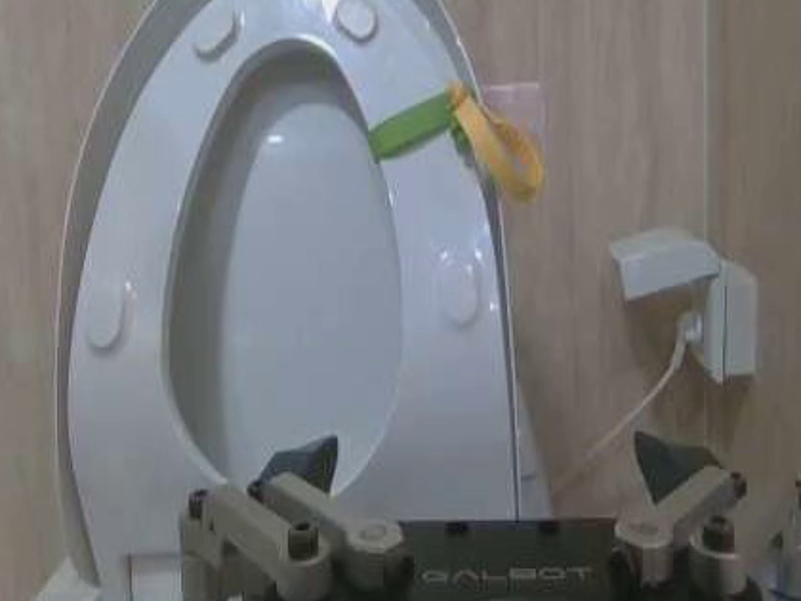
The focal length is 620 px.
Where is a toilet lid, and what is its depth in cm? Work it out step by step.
Position in the image: (275, 289)
Edge pixels: (63, 258), (498, 225)
Span in the image = √((498 − 63)² + (258 − 225)²) = 436 px
Actual span ≈ 38.5 cm
Distance from the camera = focal length × actual span ÷ span in the image = 620 × 38.5 ÷ 436 = 54.7 cm
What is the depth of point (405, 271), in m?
0.513
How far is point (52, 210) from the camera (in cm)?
87.7
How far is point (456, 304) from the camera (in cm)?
50.3
